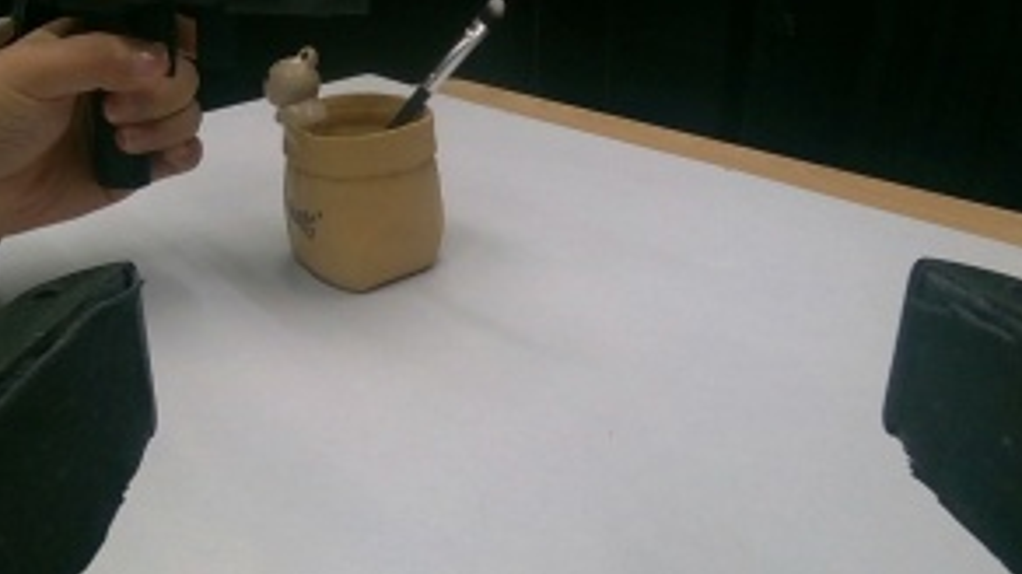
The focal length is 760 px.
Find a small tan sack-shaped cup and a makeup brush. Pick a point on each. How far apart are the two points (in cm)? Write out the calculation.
Small tan sack-shaped cup: at (362, 190), depth ≈ 33.9 cm
Makeup brush: at (404, 113), depth ≈ 36.5 cm
Difference in the image plane ≈ 4.2 cm
Depth difference = 36.5 - 33.9 = 2.6 cm
Distance = sqrt(difference in the image plane^2 + depth difference^2) = sqrt(4.2^2 + 2.6^2) = 4.9 cm
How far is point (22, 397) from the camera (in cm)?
6.4
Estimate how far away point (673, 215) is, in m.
0.42
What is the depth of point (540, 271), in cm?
37.3
